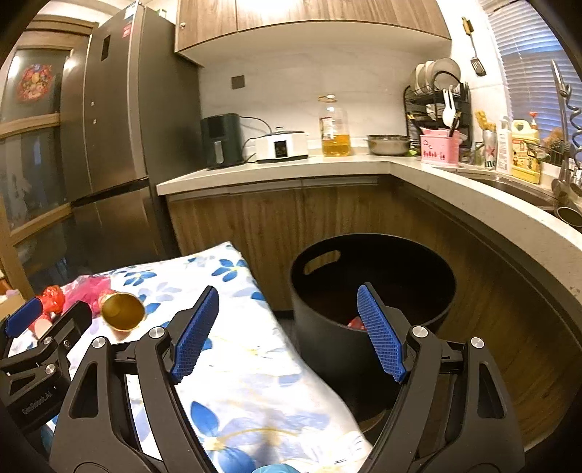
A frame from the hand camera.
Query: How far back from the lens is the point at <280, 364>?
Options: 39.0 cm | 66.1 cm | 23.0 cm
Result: 23.0 cm
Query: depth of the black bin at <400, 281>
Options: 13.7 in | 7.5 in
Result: 13.7 in
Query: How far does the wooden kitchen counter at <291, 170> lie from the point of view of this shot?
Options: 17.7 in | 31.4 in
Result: 31.4 in
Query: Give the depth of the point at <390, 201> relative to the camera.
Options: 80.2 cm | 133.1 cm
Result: 80.2 cm
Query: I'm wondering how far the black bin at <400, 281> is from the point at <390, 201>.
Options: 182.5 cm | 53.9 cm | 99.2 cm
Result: 53.9 cm
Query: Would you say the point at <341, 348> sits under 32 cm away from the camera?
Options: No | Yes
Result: Yes
